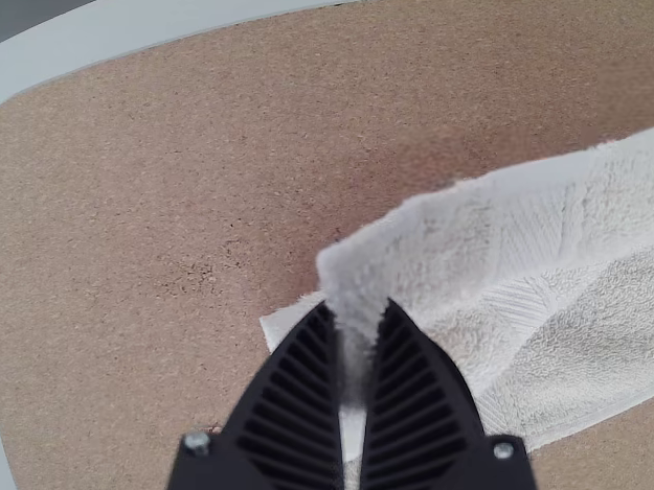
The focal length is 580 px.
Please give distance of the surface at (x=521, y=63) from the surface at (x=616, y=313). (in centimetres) 13.9 centimetres
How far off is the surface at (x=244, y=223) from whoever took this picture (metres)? 0.246 metres
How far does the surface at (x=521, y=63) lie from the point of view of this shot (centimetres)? 26.0 centimetres
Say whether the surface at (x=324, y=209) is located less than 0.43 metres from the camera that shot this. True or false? true
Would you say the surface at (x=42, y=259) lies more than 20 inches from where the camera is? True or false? false
